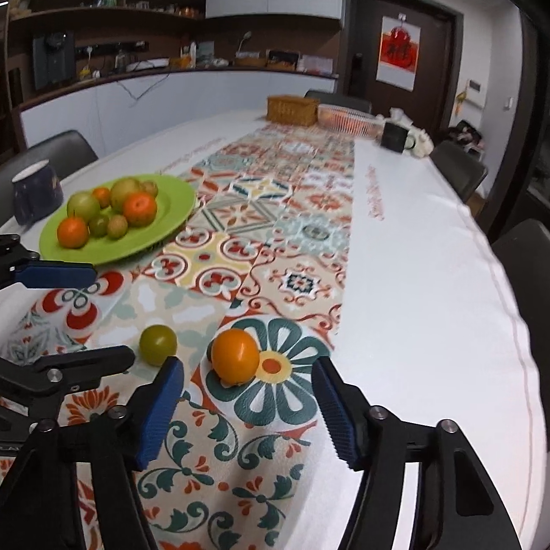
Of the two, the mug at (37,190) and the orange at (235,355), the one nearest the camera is the orange.
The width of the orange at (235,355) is 3.2 centimeters.
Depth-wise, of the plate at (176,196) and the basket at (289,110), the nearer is the plate.
